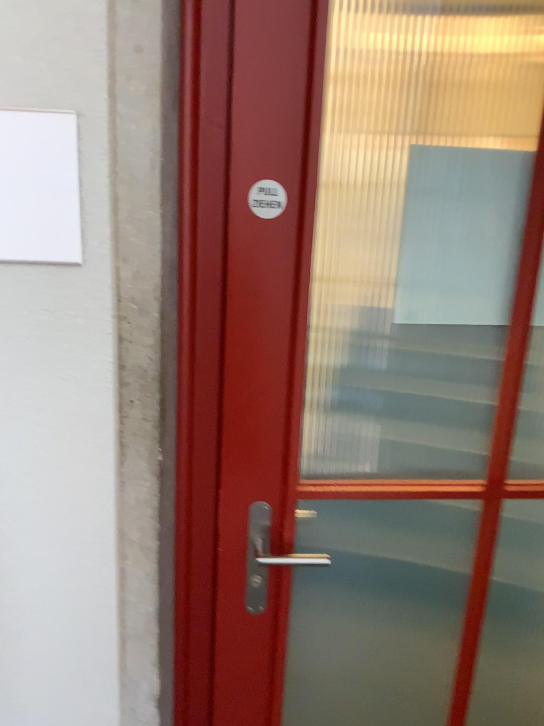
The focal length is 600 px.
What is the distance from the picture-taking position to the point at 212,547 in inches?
44.2

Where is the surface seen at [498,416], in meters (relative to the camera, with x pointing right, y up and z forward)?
(0.41, -0.11, 1.08)

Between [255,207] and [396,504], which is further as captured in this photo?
[396,504]

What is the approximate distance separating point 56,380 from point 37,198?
0.28 meters

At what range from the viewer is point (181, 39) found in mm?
862

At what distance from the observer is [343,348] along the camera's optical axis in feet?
3.59

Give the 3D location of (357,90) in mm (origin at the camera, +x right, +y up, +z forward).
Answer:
(133, 408, 928)

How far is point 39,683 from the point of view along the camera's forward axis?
108cm

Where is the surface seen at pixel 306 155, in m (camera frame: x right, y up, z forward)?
(0.05, 0.31, 0.93)

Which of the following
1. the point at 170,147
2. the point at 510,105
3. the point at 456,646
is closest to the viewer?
the point at 170,147

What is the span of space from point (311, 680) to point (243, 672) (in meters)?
0.14

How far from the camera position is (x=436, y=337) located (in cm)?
110

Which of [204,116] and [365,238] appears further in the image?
[365,238]

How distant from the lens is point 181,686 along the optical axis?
1.19 meters

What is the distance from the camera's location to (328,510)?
110 centimetres

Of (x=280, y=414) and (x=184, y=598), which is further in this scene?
(x=184, y=598)

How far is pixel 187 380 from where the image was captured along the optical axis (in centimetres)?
103

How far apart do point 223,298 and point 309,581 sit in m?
0.57

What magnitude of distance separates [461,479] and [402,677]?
45 cm

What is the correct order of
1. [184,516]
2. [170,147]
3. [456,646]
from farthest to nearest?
[456,646] > [184,516] > [170,147]

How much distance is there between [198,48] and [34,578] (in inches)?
35.6

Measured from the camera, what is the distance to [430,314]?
1079 mm

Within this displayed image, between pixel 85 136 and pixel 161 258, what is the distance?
201 mm
